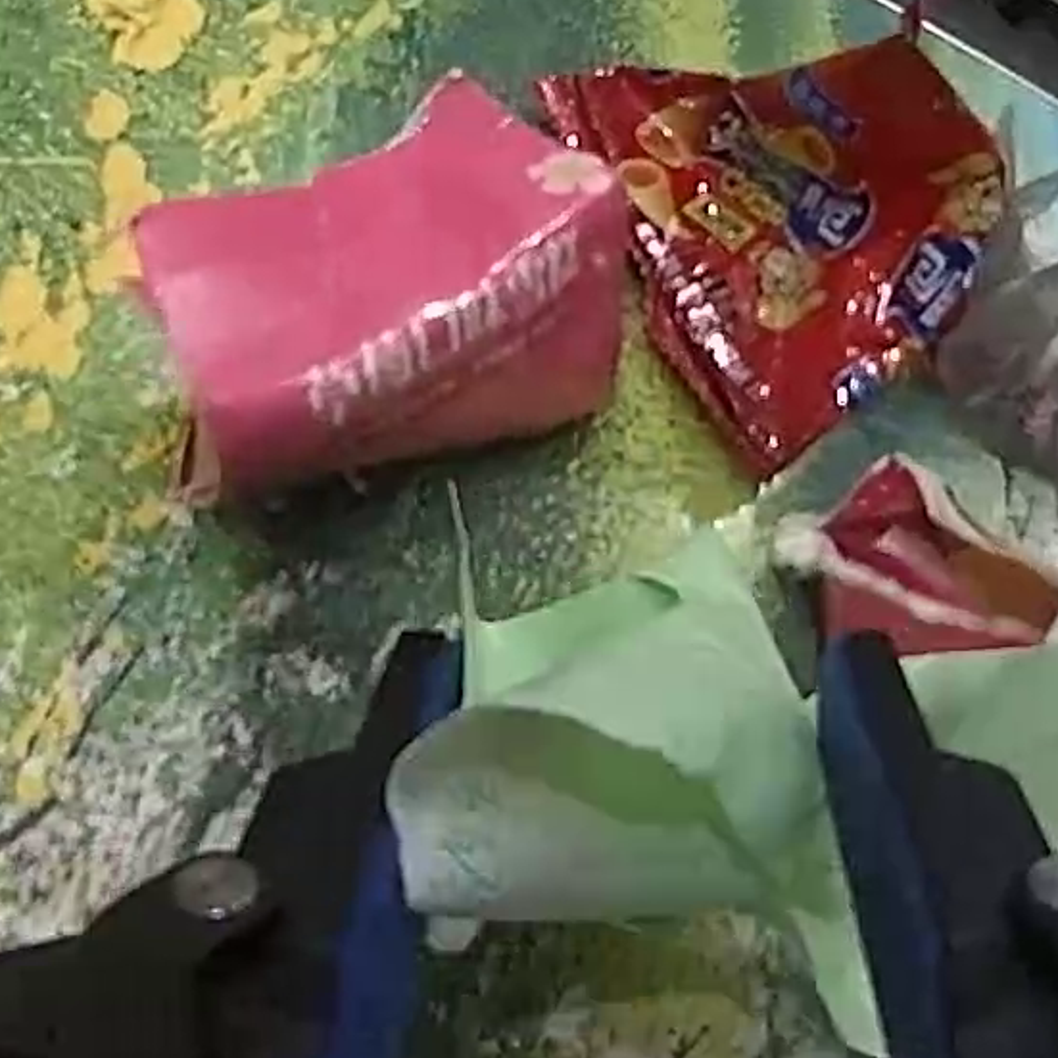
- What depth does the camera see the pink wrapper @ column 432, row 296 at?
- 139 mm
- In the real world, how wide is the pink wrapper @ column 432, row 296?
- 40 mm
